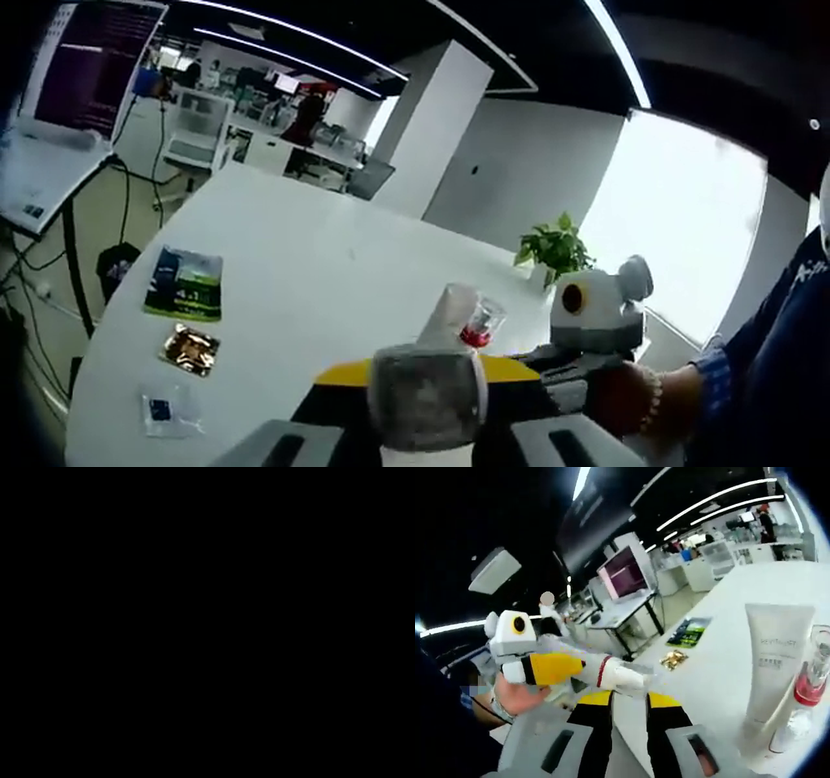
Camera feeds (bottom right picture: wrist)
Out of point 610,615 and point 536,680, the one further from the camera is point 610,615.
In this image, the depth of point 685,727 is roughly 5.6 centimeters.
Taking depth into account, point 536,680 and point 610,615 are 56.9 centimeters apart.
Along the camera's viewing axis, point 643,654 is 47.0 centimeters out.
The distance from the camera to point 638,627 exceeds that to point 567,526 by 151.4 centimeters.
Looking through the camera, point 712,597 is about 53.8 centimeters away.
